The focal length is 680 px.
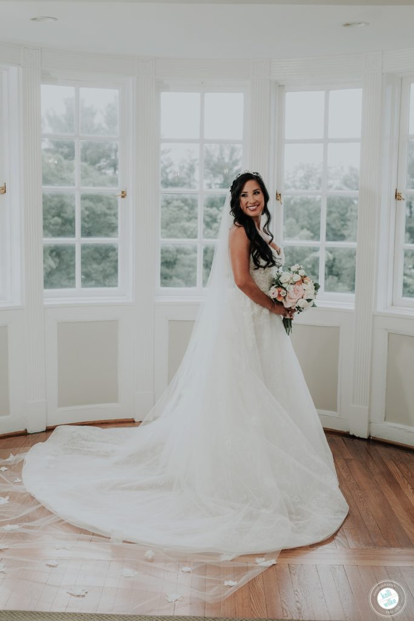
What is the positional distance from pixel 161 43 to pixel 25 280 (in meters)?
1.85

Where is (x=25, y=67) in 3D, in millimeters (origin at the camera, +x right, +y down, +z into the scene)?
(-1232, -1651, 4602)

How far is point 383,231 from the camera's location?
478cm

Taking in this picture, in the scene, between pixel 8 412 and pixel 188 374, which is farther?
pixel 8 412

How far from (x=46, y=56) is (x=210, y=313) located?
2.22 meters

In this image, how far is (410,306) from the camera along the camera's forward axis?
4809mm

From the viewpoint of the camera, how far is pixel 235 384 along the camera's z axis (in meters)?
3.74

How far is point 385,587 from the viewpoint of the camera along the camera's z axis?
2865 mm

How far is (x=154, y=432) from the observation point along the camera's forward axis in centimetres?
410

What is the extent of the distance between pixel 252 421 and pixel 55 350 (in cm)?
188

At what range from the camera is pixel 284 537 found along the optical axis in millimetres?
3205

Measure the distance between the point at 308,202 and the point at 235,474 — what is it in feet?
7.76

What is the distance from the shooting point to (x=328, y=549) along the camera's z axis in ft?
10.5

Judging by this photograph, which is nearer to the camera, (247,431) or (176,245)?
(247,431)

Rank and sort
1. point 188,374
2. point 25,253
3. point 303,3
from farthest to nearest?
point 25,253, point 188,374, point 303,3

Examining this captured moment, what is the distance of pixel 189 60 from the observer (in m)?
4.94

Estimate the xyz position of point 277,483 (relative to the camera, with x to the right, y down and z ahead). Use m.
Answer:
(0.37, 0.91, 3.56)

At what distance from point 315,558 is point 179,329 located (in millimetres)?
2372

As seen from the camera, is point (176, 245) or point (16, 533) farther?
point (176, 245)

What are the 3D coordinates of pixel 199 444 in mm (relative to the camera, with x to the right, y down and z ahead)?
(-40, 726, 3676)

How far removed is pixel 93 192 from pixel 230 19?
5.60 feet

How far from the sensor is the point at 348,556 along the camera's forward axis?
3.13 meters

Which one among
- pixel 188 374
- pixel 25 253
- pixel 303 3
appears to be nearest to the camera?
pixel 303 3
